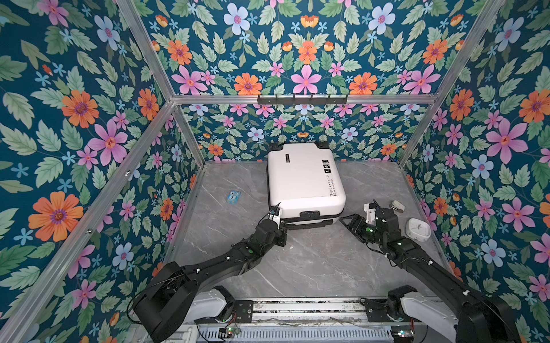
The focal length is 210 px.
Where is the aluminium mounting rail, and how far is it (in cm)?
(264, 310), 76.5 cm
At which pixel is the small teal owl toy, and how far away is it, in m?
(233, 197), 1.049 m
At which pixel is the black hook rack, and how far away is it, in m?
(276, 101), 0.929 m
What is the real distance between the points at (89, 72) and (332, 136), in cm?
95.8
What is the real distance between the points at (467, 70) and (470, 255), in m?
0.715
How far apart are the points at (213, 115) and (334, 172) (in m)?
0.642
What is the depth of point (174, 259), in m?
0.895
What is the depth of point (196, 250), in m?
0.900
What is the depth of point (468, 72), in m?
0.809
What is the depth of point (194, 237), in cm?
93.7
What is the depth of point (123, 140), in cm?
71.2
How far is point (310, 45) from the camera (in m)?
0.787
